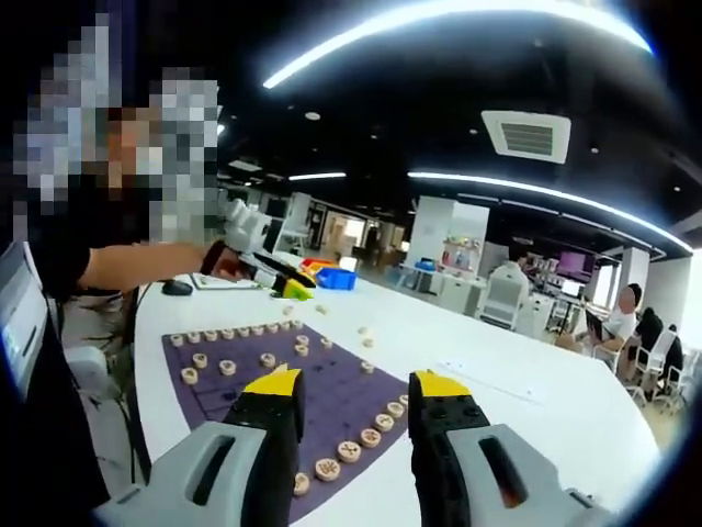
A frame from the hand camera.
I'd like the distance from the camera to the surface at (257, 100). [feet] Format: JSON -> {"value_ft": 8.1}
Tell me by how much the surface at (406, 204) is farther from the camera than the surface at (468, 217). [feet] Format: JSON -> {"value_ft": 5.6}
Need depth of the surface at (316, 352) from the camera. [feet] Format: JSON -> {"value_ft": 1.5}
Depth ordering question: the surface at (510, 96) in front of the surface at (319, 90) relative to the camera? Format: JSON -> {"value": true}
need distance the surface at (316, 352) to the surface at (510, 96)
[feet] Format: JSON -> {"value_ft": 8.1}
Give an estimate of the distance between the surface at (257, 100) and the surface at (468, 217). [feet] Format: JSON -> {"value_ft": 13.3}
